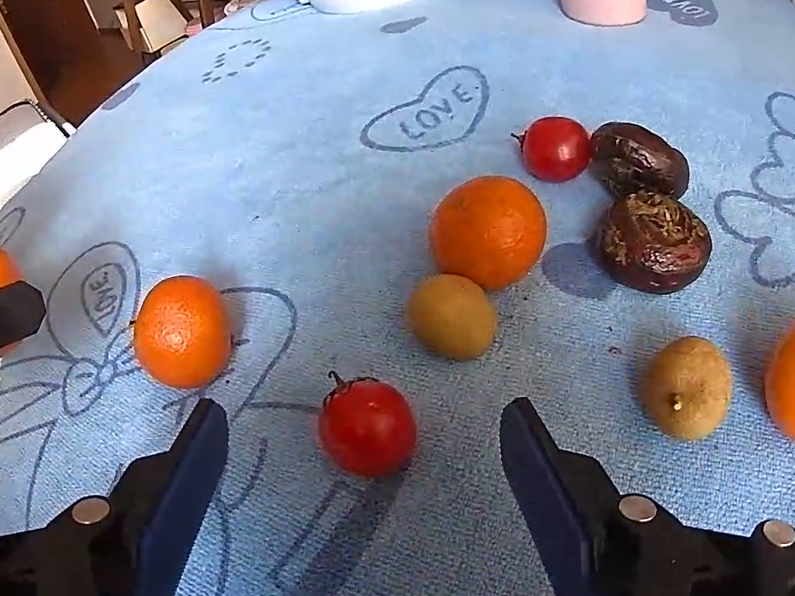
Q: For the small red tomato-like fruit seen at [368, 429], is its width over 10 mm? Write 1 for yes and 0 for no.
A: 1
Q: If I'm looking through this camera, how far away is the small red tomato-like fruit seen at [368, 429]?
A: Approx. 13.2 cm
